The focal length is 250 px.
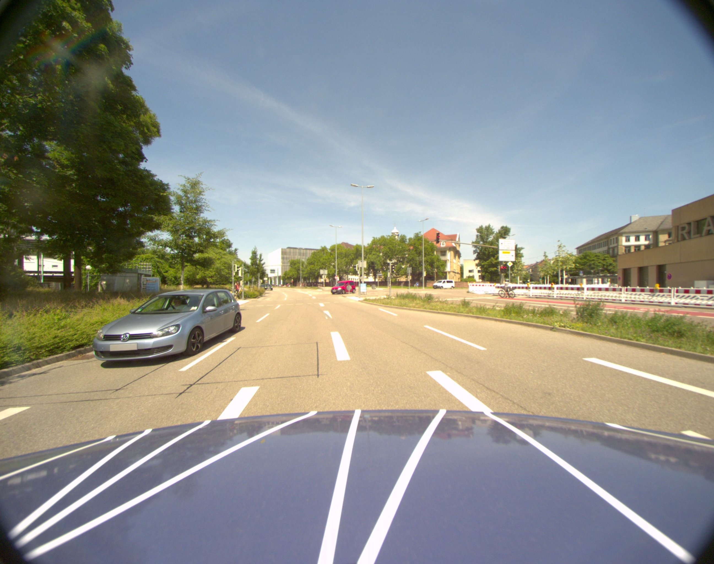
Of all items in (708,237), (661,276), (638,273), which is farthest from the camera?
(638,273)

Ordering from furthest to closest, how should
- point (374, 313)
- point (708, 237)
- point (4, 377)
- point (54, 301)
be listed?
point (708, 237) → point (54, 301) → point (374, 313) → point (4, 377)

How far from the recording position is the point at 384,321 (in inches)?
408

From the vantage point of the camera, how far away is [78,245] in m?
13.5

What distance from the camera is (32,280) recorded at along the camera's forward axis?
22.5 meters

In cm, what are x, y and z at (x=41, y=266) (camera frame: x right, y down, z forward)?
(-6741, -385, 5329)

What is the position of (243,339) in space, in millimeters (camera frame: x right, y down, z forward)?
(-3568, 1702, 7820)

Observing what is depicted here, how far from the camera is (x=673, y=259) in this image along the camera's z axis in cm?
2164

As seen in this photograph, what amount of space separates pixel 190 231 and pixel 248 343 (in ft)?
26.3

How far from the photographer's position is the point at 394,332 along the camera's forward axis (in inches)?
318

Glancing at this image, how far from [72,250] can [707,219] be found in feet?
136

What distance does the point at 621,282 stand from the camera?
29376 mm

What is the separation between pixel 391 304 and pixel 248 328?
28.1ft

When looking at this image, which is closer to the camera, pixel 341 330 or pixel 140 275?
pixel 341 330

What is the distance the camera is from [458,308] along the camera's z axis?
13.0 metres

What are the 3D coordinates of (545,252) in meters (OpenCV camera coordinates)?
(25.14, -4.28, 33.65)

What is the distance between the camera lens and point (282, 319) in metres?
12.1

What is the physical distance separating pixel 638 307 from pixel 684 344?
11258 mm

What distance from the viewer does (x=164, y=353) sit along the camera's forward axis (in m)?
4.98

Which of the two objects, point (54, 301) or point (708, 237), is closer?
point (54, 301)

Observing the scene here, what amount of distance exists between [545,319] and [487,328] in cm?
240

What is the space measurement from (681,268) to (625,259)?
350 inches

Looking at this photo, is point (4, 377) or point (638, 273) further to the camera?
point (638, 273)
